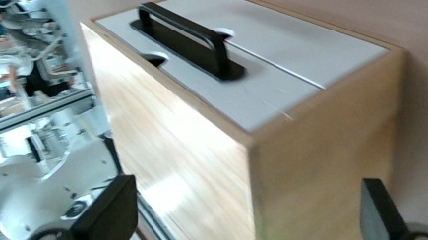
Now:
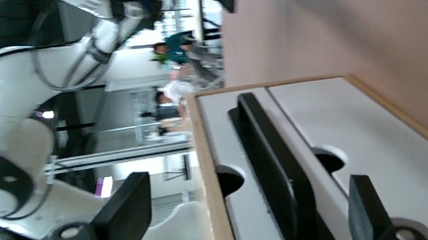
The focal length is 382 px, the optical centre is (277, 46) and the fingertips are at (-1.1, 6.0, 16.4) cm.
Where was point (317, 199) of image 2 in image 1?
[226, 49]
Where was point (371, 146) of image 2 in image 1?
[247, 22]
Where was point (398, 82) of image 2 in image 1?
out of view
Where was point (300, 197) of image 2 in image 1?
[218, 46]
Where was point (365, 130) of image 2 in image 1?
[241, 14]
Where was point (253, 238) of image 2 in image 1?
[190, 79]
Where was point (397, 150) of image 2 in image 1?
[265, 21]
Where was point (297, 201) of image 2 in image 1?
[216, 49]
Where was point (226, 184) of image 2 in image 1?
[154, 64]
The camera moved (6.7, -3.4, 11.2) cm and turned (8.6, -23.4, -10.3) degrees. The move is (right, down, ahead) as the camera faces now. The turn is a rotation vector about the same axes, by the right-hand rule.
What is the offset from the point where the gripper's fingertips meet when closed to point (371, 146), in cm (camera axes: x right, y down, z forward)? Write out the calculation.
In image 1: (247, 22)
Lens distortion: small
Corrected for the turn = (247, 22) rotated by (-8.6, 23.4, 10.3) degrees = (407, 90)
Disparity in y = 90 - 146 = -56 px
Pixels from centre = 90 - 46 = 44 px
Depth = (focal length × move down - pixels from centre × move ahead) / disparity = (382 × (-3.4) - 44 × 11.2) / (-56) = (-1298.8 - 492.8) / (-56) = -1791.6 / (-56) = 32.0 cm
Right of the camera = (x - centre x) × depth / focal length = (371 - 277) × 32.0 / 382 = 7.9 cm
Down from the camera = (y - centre y) × depth / focal length = (146 - 46) × 32.0 / 382 = 8.4 cm
Offset = (right, down, depth) - fingertips = (7.9, 8.4, 32.0) - (-1.1, 6.0, 16.4) = (9.0, 2.4, 15.6) cm
Would the fingertips close on that exact spot? no
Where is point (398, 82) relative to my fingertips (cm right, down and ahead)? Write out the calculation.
In image 1: out of view, so can't triangulate
Estimated depth ≈ 37.9 cm
Right of the camera = (x - centre x) × depth / focal length = (398 - 277) × 37.9 / 382 = 12.0 cm
Down from the camera = (y - centre y) × depth / focal length = (82 - 46) × 37.9 / 382 = 3.6 cm
Offset = (right, down, depth) - fingertips = (12.0, 3.6, 37.9) - (-1.1, 6.0, 16.4) = (13.1, -2.4, 21.5) cm
Would the fingertips close on that exact spot? no
